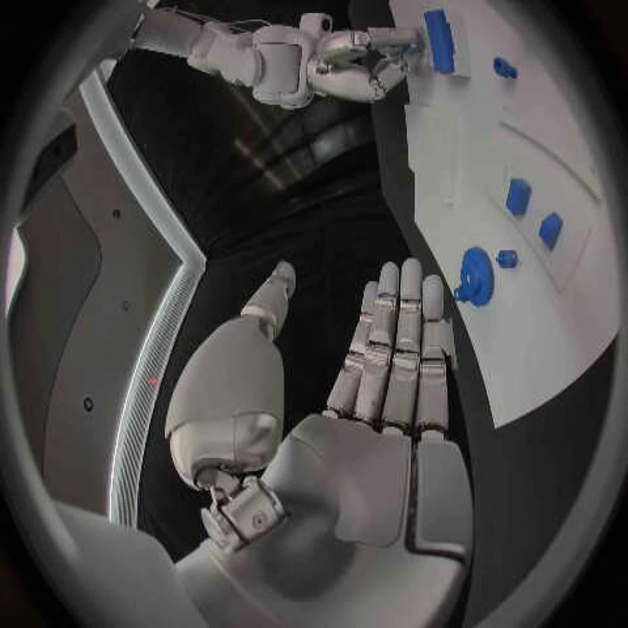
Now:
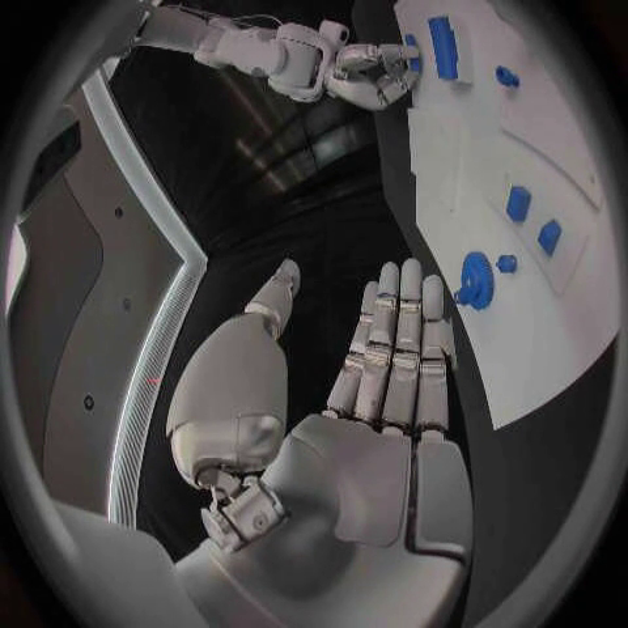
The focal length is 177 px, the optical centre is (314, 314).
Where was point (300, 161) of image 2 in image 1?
[298, 160]
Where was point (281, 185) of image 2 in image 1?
[279, 184]
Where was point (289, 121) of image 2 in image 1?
[287, 119]
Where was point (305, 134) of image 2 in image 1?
[303, 132]
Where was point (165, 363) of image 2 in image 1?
[164, 363]
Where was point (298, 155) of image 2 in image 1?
[296, 153]
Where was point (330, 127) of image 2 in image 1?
[328, 125]
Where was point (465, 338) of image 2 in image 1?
[465, 336]
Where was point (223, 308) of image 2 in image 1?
[222, 307]
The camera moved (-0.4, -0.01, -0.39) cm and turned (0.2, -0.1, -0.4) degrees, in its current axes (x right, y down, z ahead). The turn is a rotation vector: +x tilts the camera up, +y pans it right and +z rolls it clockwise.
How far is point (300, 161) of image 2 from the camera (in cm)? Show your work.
In image 1: (298, 160)
Lens distortion: too large to triangulate
Depth ≈ 100.3 cm
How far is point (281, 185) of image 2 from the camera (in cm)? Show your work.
In image 1: (279, 184)
Lens distortion: too large to triangulate
Depth ≈ 113.1 cm
